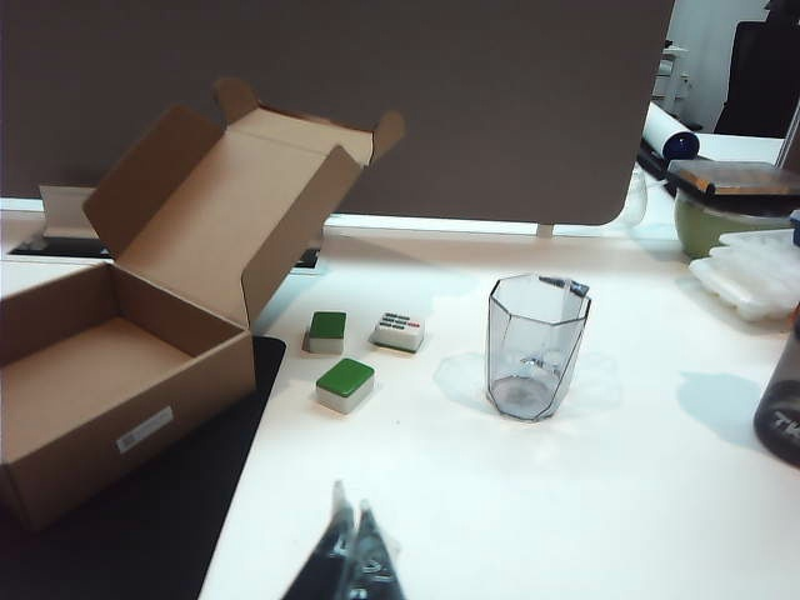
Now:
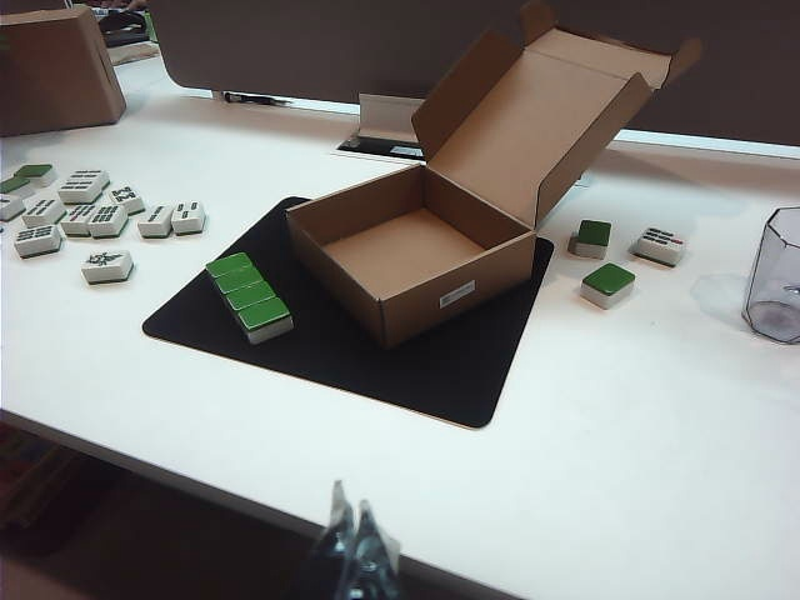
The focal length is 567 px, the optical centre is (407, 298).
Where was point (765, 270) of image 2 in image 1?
[498, 344]
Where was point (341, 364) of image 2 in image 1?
out of view
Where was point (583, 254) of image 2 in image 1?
[319, 350]
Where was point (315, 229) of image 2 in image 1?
out of view
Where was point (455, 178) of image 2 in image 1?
[151, 276]
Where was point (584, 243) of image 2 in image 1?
[318, 338]
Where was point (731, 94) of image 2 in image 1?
[446, 176]
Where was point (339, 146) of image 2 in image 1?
[11, 250]
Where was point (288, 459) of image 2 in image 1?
out of view
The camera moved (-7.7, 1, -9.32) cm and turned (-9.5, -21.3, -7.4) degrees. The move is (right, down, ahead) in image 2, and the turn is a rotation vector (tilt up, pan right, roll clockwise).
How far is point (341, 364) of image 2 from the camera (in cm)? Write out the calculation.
Same point in image 1: out of view, so can't triangulate
Depth: about 52.1 cm
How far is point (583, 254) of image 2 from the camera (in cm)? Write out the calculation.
Same point in image 1: (319, 350)
Lens distortion: small
Without the rotation = (319, 350) rotated by (9.5, 21.3, 7.4) degrees = (532, 257)
Disparity in x = 532 - 583 = -51 px
Pixels from centre = 532 - 407 = 125 px
Depth = (focal length * move right - pixels from centre * move ahead) / disparity = (567 * (-7.7) - 125 * (-9.32)) / (-51) = (-4365.9 - (-1165)) / (-51) = -3200.9 / (-51) = 62.8 cm
